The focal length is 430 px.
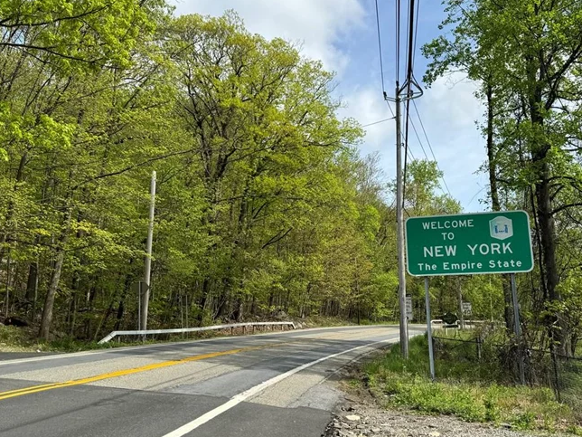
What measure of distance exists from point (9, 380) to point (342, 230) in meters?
32.9

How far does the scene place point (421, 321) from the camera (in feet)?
200

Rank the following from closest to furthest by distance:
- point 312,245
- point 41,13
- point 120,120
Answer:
point 41,13 → point 120,120 → point 312,245

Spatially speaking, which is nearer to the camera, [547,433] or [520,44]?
[547,433]

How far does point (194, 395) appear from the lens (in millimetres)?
7132

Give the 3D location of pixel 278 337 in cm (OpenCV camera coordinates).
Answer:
(-58, 571, 2070)

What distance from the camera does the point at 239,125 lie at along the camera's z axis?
81.8ft

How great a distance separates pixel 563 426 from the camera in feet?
20.5

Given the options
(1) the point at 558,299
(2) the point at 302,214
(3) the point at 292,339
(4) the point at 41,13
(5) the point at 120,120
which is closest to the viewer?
(4) the point at 41,13

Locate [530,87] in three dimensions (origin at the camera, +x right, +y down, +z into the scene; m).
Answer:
(7.21, -3.94, 12.87)

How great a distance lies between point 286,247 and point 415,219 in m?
22.7

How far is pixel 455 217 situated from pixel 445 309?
168 feet

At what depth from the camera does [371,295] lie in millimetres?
48002

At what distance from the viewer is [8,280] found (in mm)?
21964

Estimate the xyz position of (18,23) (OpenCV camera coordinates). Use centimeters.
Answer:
(-606, -433, 979)

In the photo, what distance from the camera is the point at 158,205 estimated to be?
64.6 ft

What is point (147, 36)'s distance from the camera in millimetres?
16318

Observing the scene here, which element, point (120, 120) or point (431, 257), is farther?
point (120, 120)

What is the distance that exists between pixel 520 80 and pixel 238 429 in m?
12.6

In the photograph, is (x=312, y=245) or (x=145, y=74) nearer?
(x=145, y=74)

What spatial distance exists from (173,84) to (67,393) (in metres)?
15.8

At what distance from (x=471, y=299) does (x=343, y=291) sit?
11.1 meters

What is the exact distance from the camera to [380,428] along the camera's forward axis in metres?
5.92
